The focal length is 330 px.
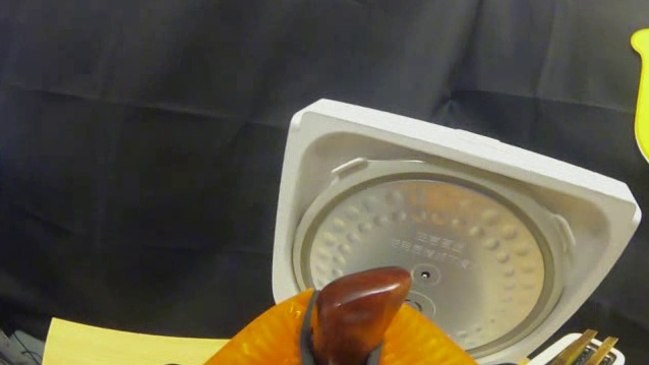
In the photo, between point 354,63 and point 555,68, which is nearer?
point 555,68

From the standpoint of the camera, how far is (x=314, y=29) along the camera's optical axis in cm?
71.5

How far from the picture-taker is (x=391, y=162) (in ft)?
0.564

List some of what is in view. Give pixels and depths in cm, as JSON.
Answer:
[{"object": "wooden spoon", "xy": [351, 321], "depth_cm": 9.6}]

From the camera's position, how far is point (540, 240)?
0.149m

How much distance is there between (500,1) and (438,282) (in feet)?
2.574

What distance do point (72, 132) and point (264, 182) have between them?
505 millimetres

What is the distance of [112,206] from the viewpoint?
0.674 m

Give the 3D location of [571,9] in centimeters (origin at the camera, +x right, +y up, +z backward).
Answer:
(50.8, 38.8, -43.0)

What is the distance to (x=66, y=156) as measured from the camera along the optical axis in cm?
58.4

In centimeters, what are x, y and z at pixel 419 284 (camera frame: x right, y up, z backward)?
(5.9, -7.5, -19.3)

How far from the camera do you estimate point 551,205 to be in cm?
14.1

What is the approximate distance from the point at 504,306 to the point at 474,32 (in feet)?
2.496

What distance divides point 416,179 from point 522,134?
1.633 ft

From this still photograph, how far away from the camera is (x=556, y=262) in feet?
0.483

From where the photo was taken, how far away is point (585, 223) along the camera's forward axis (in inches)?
5.20

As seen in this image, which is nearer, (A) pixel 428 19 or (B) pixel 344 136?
(B) pixel 344 136
